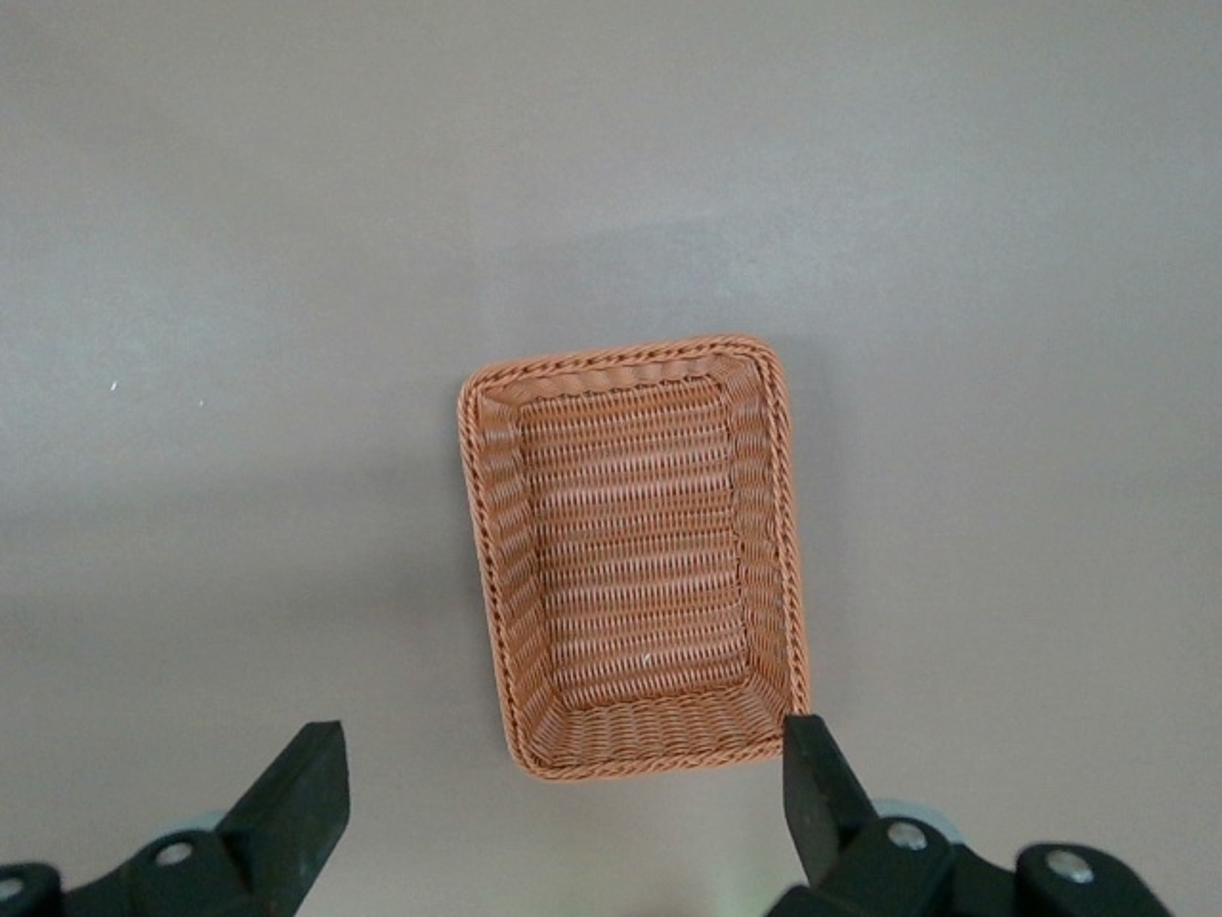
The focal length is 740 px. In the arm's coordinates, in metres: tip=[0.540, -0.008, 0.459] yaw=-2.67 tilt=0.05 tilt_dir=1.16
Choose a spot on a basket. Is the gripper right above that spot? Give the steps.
Basket: pixel (631, 486)
Spot straight below the gripper: (618, 456)
Error right in the picture ≈ 0.010 m
Error up in the picture ≈ -0.024 m
Picture right, in the arm's axes = (cos(yaw), sin(yaw)) = (cos(-2.67), sin(-2.67)) = (-0.891, -0.454)
Picture up, in the arm's axes = (-sin(yaw), cos(yaw)) = (0.454, -0.891)
Move = error right * picture right + error up * picture up = 0.010 * (-0.891, -0.454) + (-0.024) * (0.454, -0.891) = (-0.020, 0.017) m
Target = tip + move = (0.540, -0.008) + (-0.020, 0.017) = (0.520, 0.009) m
Length of the move = sqrt((-0.020)^2 + 0.017^2) = 0.026 m
Lined up (within 0.02 m)? 0.026 >= 0.02, so no
